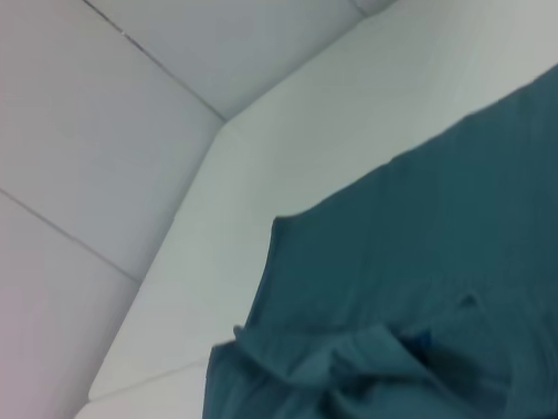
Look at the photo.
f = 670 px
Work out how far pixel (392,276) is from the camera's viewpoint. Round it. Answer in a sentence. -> It's about 0.55 m away.
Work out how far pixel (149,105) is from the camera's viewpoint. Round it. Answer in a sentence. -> It's about 1.17 m away.
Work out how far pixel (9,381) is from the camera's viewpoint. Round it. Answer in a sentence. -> It's about 0.93 m away.
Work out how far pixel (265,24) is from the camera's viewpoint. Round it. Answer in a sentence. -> It's about 1.06 m away.
